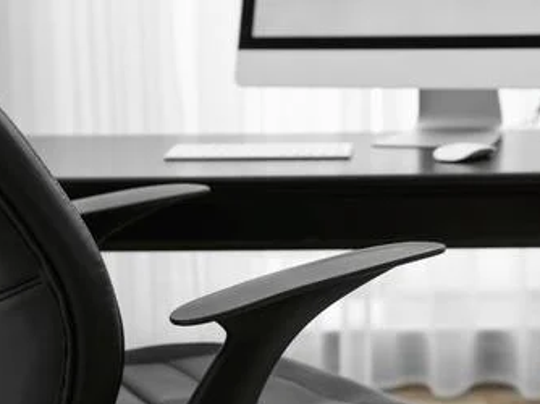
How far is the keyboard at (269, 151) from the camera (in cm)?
280.7
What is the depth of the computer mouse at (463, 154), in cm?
269.4
